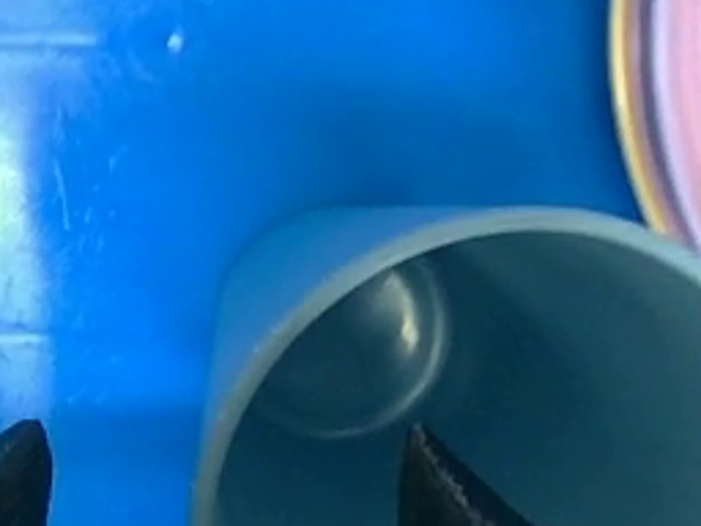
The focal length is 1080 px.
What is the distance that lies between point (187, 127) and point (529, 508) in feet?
0.39

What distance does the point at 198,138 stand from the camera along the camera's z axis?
0.26 metres

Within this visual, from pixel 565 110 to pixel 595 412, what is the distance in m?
0.10

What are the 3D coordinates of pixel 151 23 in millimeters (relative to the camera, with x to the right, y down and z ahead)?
(-46, -56, 250)

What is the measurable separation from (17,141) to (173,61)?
0.04 meters

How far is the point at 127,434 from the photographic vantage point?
263mm

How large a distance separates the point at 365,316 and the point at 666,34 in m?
0.09

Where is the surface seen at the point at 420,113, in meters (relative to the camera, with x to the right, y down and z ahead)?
(0.016, -0.036, 0.266)

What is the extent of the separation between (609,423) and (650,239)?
65 mm

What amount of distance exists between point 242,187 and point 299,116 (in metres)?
0.02

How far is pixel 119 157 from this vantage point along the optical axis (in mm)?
253

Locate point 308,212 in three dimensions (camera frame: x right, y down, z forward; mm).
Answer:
(-11, -12, 260)

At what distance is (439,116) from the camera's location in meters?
0.27

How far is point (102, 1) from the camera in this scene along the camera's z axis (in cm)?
24.7

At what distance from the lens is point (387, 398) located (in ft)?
0.89

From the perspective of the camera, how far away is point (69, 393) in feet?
0.85

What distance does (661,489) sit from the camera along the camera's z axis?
181 mm

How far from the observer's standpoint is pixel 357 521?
230 mm
